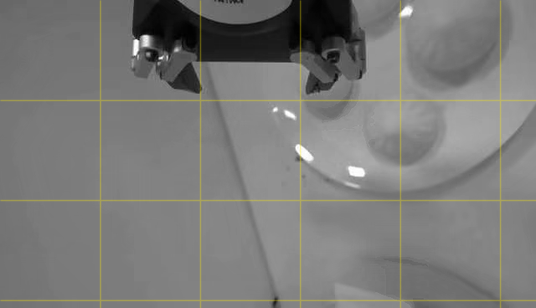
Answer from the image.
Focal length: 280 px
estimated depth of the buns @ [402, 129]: 0.295 meters
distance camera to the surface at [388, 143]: 0.307 meters
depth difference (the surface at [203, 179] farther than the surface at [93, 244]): 0.140 meters
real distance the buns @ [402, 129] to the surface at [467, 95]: 0.070 meters
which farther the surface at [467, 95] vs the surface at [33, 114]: the surface at [33, 114]
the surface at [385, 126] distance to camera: 0.302 meters
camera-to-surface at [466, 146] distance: 0.282 meters
